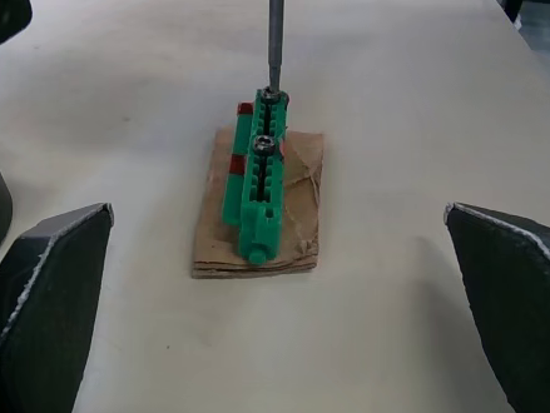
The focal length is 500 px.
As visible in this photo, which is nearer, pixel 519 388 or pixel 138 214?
pixel 519 388

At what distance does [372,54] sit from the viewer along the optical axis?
17.7 centimetres

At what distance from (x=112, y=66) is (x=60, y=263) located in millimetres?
114

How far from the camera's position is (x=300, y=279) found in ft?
0.353

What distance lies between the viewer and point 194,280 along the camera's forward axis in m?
0.106

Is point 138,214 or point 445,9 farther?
point 445,9

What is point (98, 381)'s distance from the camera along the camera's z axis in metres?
0.091

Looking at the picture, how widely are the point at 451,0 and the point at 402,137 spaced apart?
10.6cm

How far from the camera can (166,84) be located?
15.9 centimetres

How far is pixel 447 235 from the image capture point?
0.118m

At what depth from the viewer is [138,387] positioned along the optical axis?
0.090 m

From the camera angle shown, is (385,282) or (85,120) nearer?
(385,282)

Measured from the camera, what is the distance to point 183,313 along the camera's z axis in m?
0.101

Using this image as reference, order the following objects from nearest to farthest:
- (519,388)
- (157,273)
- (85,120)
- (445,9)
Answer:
(519,388)
(157,273)
(85,120)
(445,9)

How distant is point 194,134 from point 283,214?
0.141 ft

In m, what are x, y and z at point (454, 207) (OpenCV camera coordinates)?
(0.035, 0.000, 0.099)

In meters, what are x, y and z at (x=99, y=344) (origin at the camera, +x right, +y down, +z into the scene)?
(-0.034, 0.027, 0.096)

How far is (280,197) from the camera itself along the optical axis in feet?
0.353

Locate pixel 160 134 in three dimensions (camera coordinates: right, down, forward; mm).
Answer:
(-33, -21, 140)

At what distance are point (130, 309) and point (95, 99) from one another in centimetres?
7.9

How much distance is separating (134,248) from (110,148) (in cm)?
3.8

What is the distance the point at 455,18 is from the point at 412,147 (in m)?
0.093

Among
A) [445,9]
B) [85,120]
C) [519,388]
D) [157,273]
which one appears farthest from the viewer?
[445,9]
